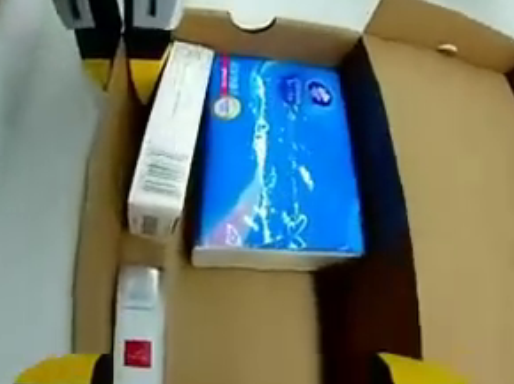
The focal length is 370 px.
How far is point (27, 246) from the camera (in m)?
0.233
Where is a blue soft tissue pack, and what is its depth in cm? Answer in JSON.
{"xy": [279, 158], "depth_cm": 21.7}
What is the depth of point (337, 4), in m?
0.382
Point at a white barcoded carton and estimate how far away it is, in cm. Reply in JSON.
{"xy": [169, 140], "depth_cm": 20.4}
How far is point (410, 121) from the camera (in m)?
0.202
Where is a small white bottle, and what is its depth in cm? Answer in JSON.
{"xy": [139, 360], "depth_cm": 18.5}
